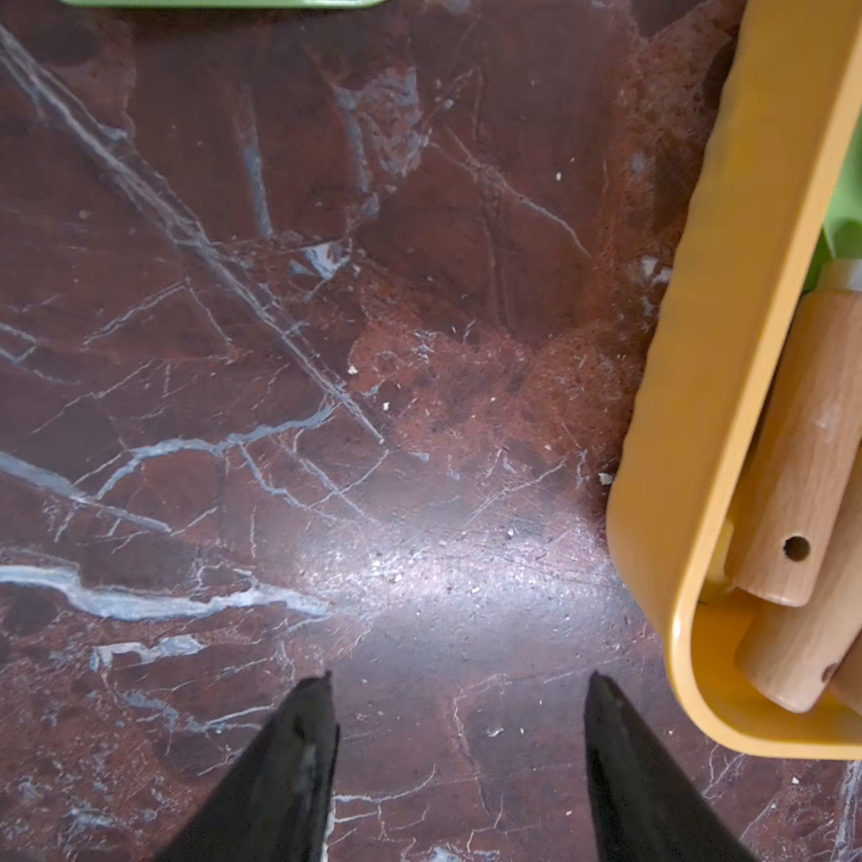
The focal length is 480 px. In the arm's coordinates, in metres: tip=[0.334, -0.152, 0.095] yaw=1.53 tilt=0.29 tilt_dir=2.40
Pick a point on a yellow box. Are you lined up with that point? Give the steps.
Yellow box: pixel (811, 46)
Where the gripper would land: (412, 515)
Error right in the image ~ 0.085 m
Error up in the image ~ 0.123 m
Image right, in the arm's axes = (cos(yaw), sin(yaw)) = (cos(1.53), sin(1.53)) = (0.041, 0.999)
Image up, in the arm's axes = (-sin(yaw), cos(yaw)) = (-0.999, 0.041)
Move = error right * image right + error up * image up = 0.085 * (0.041, 0.999) + 0.123 * (-0.999, 0.041) = (-0.119, 0.090) m
New position = tip + move = (0.334, -0.152) + (-0.119, 0.090) = (0.215, -0.062) m
Length of the move = sqrt((-0.119)**2 + 0.090**2) = 0.149 m
Lined up (within 0.02 m)? 0.149 >= 0.02, so no
